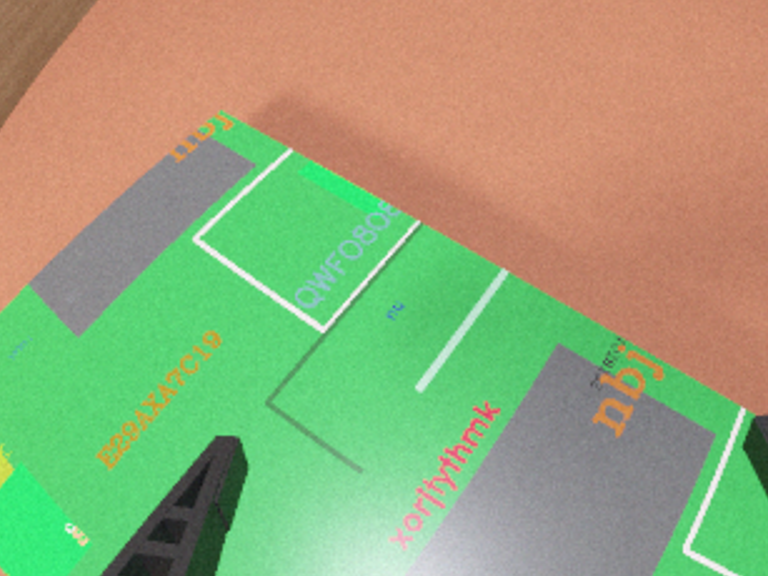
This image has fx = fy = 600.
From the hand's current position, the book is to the left.
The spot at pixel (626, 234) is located 11.2 cm from the end effector's fingertips.
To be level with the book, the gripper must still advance 0.6 cm.
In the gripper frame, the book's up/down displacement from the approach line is 3.1 cm down.
